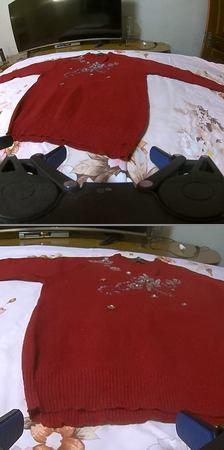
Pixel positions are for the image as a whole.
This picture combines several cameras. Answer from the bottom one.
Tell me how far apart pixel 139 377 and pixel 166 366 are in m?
0.049

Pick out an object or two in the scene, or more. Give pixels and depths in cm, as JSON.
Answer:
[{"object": "low wooden TV bench", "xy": [193, 252], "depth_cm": 123.4}, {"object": "red knit sweater", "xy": [144, 343], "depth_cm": 36.0}]

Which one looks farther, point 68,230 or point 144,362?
point 68,230

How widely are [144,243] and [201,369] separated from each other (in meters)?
1.041

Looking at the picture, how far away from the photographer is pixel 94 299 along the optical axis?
455 millimetres

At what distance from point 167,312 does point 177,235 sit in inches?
46.41

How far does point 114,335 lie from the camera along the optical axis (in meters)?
0.368

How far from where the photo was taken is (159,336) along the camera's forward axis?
0.383 m

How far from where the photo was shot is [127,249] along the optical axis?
3.558ft

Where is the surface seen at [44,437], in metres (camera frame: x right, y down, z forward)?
(-0.070, 0.104, 0.222)

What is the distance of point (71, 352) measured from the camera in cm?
32.8

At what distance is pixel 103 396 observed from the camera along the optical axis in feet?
0.892

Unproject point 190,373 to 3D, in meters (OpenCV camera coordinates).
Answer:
(0.112, 0.050, 0.321)

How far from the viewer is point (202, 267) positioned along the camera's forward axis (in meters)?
0.767

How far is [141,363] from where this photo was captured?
325 millimetres

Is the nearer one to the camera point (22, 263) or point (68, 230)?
point (22, 263)

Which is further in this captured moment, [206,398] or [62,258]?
[62,258]

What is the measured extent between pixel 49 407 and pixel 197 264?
74.3 cm
